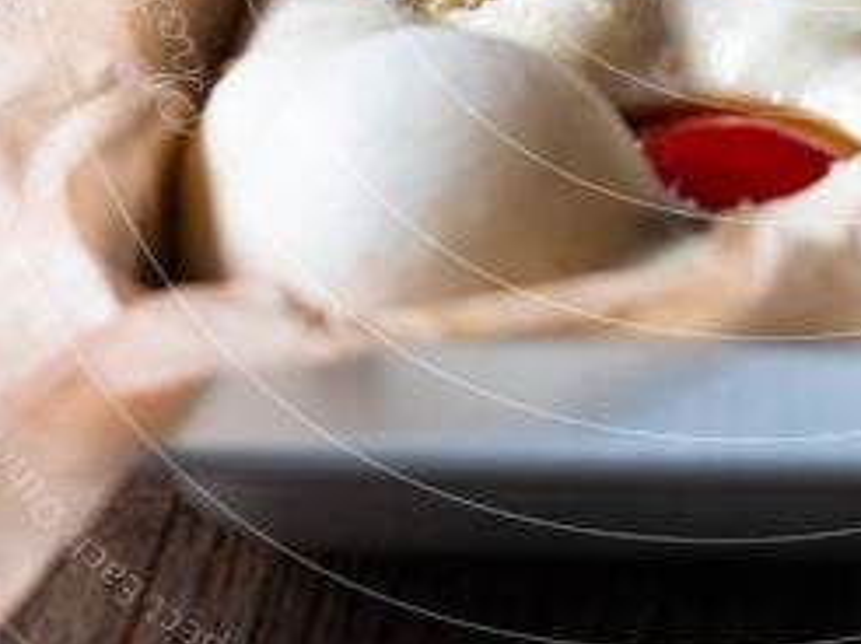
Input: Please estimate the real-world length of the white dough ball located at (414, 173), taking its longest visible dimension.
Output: 49mm
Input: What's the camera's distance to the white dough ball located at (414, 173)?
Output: 617mm
